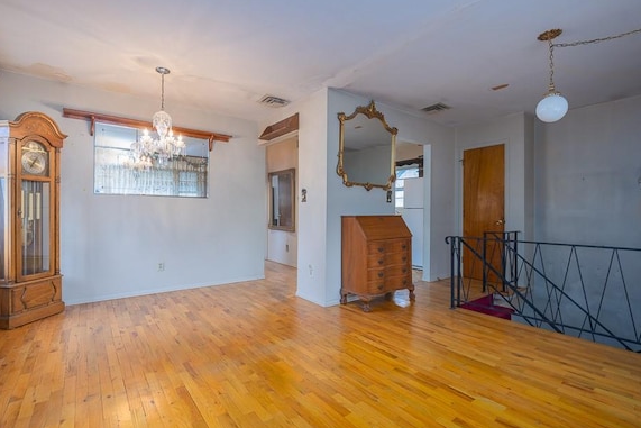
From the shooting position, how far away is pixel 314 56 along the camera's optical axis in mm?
3074

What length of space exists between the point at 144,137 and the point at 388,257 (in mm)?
3117

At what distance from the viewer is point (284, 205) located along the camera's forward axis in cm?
689

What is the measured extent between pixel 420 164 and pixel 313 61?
3889mm

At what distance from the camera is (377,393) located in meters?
2.01

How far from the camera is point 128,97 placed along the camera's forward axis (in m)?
4.11

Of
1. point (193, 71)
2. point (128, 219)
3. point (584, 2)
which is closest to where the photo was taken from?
point (584, 2)

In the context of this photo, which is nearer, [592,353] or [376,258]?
[592,353]

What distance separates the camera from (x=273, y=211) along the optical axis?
726 centimetres

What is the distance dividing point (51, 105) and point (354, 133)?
3581mm

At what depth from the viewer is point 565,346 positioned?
273cm

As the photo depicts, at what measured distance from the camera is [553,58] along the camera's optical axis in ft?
10.2

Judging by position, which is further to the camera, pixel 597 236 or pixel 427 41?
pixel 597 236

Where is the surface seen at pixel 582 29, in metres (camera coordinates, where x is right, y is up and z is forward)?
(2.13, 1.50, 2.61)

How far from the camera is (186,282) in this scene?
4.58m

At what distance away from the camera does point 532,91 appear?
3943 millimetres

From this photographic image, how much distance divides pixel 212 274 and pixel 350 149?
276cm

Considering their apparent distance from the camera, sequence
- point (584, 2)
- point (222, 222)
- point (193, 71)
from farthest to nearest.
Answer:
point (222, 222)
point (193, 71)
point (584, 2)

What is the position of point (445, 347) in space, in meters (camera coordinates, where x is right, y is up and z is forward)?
(1.06, -1.14, 2.71)

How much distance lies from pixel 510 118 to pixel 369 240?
3.22 metres

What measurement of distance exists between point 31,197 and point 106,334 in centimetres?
171

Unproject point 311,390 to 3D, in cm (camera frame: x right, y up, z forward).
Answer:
(-6, -114, 205)

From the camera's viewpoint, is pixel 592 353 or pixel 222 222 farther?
pixel 222 222
